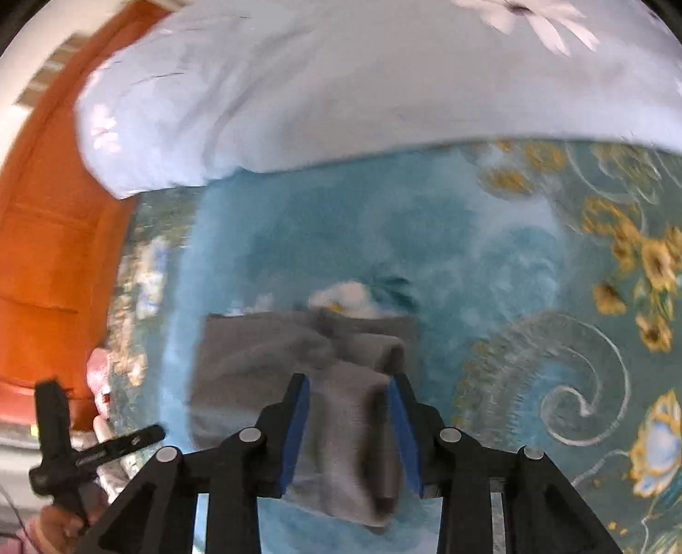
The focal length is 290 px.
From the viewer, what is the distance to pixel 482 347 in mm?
188

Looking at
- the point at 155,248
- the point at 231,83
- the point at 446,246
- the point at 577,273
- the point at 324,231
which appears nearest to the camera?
the point at 577,273

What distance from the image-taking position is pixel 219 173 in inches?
17.46

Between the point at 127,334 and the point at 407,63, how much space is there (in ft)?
2.693

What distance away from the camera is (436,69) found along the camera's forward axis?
0.741ft

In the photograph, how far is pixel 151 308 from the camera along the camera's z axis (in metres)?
0.520

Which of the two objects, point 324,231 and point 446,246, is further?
point 324,231

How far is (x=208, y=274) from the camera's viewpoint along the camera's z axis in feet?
1.332

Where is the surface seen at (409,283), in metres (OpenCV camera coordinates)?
(0.057, 0.005, 0.233)

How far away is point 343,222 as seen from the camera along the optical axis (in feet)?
0.942

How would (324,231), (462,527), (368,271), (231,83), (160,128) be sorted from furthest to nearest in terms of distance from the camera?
(160,128) → (231,83) → (324,231) → (368,271) → (462,527)

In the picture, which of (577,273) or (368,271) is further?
(368,271)

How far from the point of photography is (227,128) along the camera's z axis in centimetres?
36.9

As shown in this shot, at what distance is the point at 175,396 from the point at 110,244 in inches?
25.75

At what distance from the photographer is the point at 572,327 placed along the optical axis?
0.153 m

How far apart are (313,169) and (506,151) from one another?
22.0 cm

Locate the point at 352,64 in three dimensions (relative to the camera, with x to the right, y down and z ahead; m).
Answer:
(0.012, -0.254, 0.272)

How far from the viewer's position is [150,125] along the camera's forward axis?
0.453 m

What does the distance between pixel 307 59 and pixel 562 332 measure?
41.9cm

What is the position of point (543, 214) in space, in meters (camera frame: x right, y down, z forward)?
(0.160, -0.054, 0.183)

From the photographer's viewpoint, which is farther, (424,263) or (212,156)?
(212,156)

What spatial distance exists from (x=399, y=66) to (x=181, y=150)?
1.358 feet

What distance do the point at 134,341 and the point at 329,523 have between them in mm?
612
